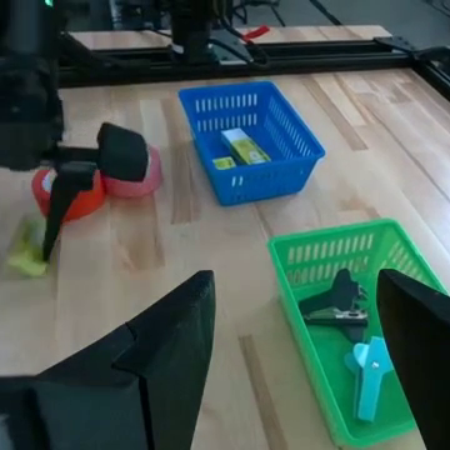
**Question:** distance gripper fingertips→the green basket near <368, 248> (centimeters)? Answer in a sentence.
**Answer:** The green basket near <368, 248> lies roughly 24.7 cm from the fingertips.

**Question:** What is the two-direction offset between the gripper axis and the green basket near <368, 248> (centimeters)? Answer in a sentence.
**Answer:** Aligning the claw with the green basket near <368, 248> in the tool frame takes 7.3 cm right and 8.5 cm down.

